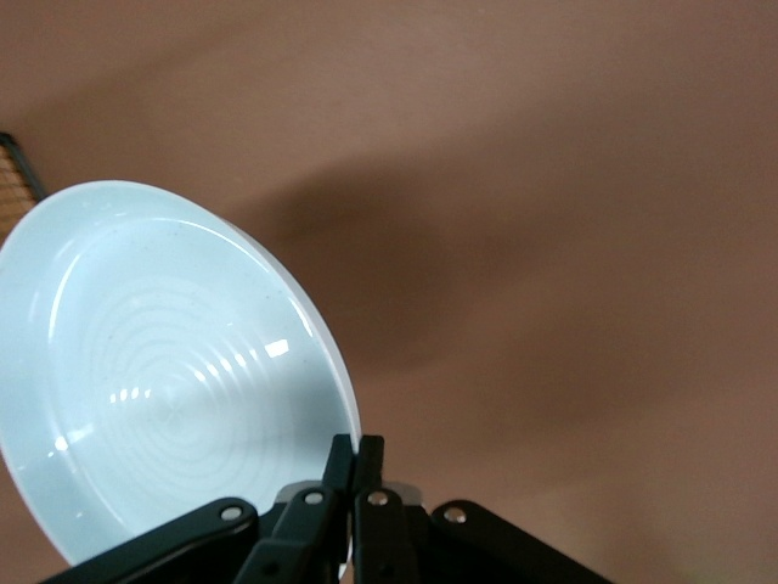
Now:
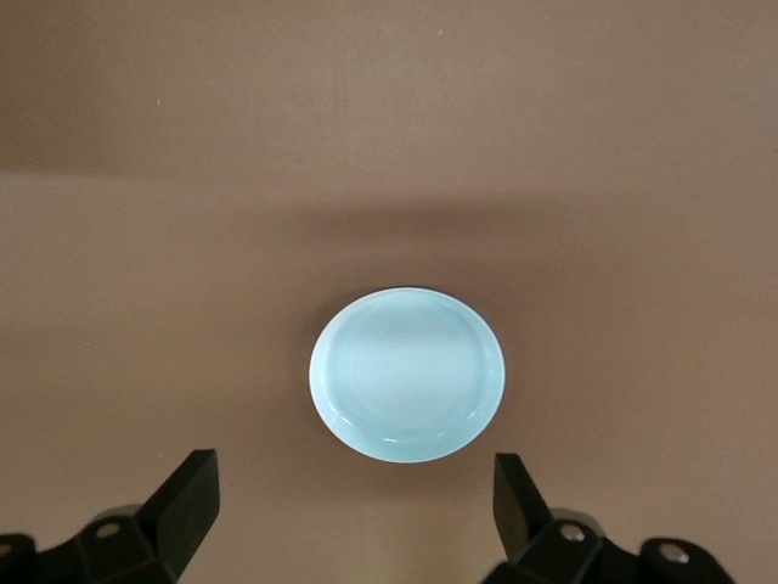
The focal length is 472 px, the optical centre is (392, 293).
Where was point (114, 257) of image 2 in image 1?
hidden
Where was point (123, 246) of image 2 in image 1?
hidden
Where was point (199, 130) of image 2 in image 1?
[285, 192]
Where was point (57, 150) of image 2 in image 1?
hidden
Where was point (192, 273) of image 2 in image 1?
hidden
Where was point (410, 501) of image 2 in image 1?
[587, 478]
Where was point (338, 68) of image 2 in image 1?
[394, 86]
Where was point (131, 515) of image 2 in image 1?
on the gripper
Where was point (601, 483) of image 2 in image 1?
out of view
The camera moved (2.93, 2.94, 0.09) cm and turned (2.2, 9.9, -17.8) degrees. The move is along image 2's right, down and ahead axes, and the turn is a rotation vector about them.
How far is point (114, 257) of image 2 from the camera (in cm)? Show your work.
Same point in image 1: hidden, so can't triangulate
Estimated depth ≈ 43.5 cm
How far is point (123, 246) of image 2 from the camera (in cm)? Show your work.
Same point in image 1: hidden, so can't triangulate
Estimated depth ≈ 43.3 cm
